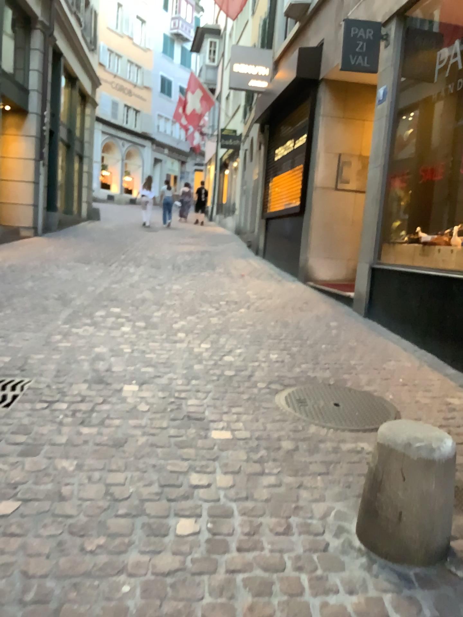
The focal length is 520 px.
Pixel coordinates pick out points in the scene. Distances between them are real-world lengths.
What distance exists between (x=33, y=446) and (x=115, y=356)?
4.56 ft

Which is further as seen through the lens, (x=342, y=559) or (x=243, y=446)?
(x=243, y=446)

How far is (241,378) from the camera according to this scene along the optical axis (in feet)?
11.4

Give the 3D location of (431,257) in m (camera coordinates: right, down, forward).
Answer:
(1.81, -0.40, 4.68)

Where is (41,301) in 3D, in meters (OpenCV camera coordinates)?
(-1.80, 0.00, 4.94)

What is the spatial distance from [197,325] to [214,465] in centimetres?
244

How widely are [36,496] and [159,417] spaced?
0.88m

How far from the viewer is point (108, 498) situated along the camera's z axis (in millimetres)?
2016

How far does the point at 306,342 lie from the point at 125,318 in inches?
64.5

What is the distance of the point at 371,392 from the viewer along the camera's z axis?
11.1ft

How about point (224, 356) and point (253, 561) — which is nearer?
point (253, 561)

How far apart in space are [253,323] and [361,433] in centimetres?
231

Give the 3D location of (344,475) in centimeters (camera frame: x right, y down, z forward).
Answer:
(51, 77, 232)

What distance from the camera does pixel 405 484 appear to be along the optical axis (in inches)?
68.0

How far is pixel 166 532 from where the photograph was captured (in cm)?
184

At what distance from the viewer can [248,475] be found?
2.27 metres

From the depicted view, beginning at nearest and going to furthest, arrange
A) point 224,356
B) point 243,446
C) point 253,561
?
1. point 253,561
2. point 243,446
3. point 224,356

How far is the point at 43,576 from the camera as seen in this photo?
160 cm

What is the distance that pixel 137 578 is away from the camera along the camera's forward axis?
5.31 feet

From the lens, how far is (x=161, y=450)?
242 centimetres

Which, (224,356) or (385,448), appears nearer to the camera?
(385,448)

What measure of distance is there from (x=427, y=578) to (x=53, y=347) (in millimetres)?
2947

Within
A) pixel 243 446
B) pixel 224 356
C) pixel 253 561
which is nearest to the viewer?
pixel 253 561
